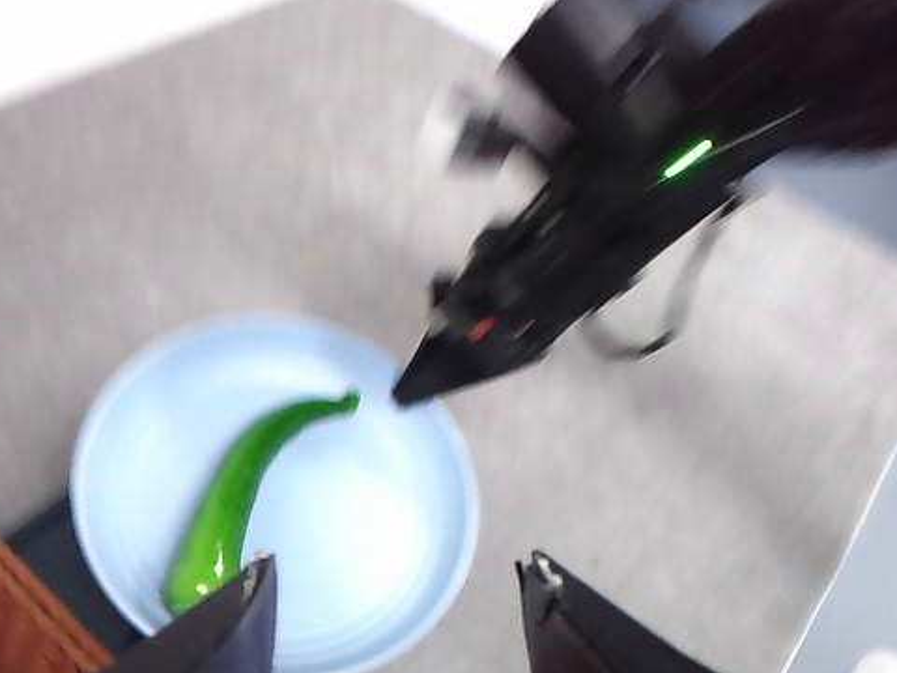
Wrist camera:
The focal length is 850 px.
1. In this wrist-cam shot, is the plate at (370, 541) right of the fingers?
no
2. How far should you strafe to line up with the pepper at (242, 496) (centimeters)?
Roughly 9 cm left.
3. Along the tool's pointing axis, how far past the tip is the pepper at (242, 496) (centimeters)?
32 cm or so.
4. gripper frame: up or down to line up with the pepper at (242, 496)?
It's down.
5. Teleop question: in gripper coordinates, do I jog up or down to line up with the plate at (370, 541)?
It's down in the gripper's frame.
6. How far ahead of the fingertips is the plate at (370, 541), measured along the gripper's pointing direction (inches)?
14 in.
